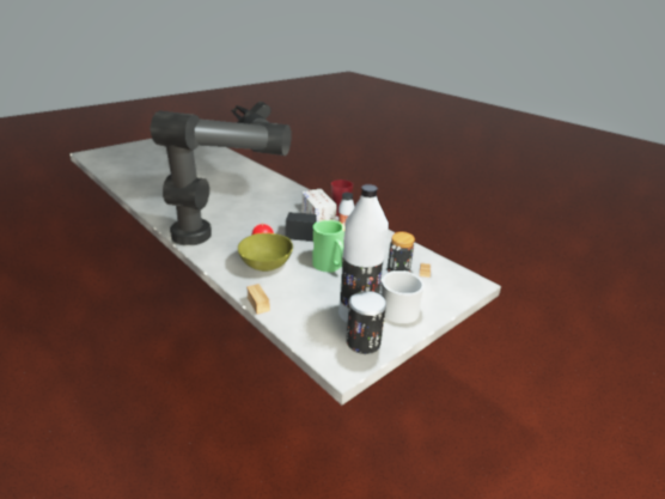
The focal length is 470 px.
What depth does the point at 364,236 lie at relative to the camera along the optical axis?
0.93 meters

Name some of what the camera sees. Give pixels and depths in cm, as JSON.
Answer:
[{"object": "can", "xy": [365, 322], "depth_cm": 92.4}, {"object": "box", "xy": [300, 226], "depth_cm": 133.2}, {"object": "block", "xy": [258, 298], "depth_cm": 105.8}, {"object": "bottle", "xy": [362, 249], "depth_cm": 94.9}]

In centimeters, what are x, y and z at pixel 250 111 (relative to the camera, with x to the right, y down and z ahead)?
(-24.8, -41.8, 141.2)

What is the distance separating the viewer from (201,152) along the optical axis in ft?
6.40

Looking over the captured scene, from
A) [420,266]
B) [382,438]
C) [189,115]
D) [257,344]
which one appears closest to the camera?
[189,115]

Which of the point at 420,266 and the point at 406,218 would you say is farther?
the point at 406,218

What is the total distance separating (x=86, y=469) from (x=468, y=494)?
3.642ft

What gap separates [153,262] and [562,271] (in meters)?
2.07

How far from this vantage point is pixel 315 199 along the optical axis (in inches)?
56.50

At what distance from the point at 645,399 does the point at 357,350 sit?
4.452 feet

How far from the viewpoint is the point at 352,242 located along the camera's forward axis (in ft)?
3.12

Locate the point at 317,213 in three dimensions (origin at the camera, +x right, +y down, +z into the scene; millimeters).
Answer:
(-44, -107, 1395)

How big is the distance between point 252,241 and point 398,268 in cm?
39.4

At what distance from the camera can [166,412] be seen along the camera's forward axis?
61.74 inches

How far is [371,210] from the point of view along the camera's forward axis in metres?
0.93

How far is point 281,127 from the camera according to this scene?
1.30m

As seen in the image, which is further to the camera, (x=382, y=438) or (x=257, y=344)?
(x=257, y=344)

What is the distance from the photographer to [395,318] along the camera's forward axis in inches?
41.75
